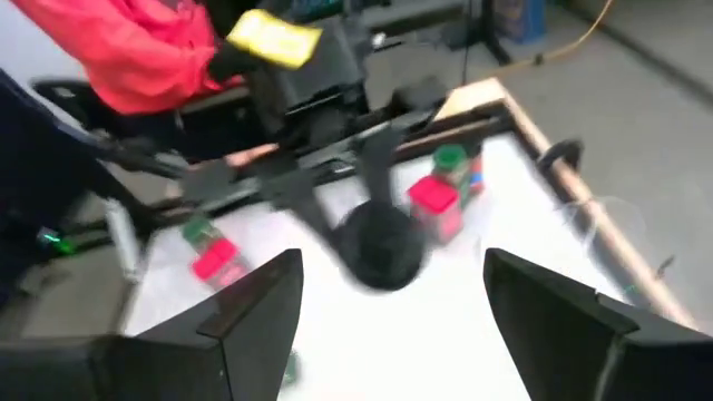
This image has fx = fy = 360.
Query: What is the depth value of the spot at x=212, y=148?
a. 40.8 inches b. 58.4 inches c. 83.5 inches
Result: a. 40.8 inches
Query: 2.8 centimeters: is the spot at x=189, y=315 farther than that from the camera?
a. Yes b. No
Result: a. Yes
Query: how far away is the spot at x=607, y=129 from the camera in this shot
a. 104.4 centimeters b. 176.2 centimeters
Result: b. 176.2 centimeters
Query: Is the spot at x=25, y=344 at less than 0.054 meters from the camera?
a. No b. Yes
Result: b. Yes
